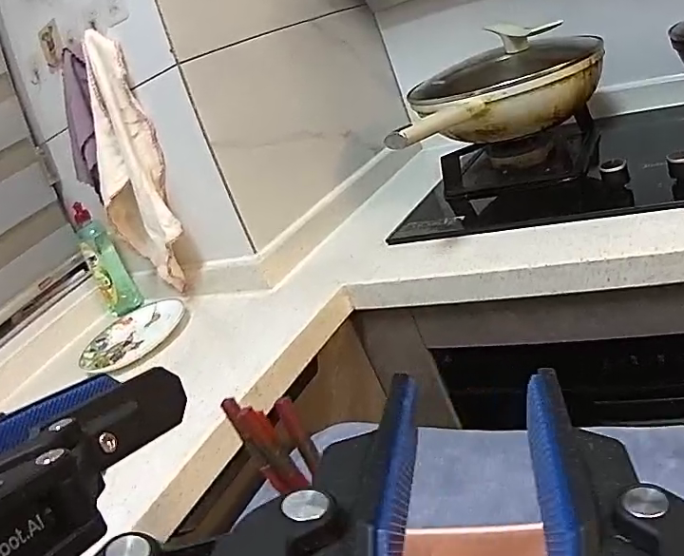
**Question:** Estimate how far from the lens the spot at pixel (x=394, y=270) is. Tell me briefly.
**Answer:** I'd estimate 774 millimetres.

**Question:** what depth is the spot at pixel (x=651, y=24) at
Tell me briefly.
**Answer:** The spot at pixel (x=651, y=24) sits about 908 millimetres away.

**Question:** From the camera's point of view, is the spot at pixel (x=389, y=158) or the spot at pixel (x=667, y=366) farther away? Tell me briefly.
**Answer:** That would be the spot at pixel (x=389, y=158).

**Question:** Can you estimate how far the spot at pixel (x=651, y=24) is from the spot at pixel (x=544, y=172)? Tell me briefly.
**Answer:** Close to 412 millimetres.

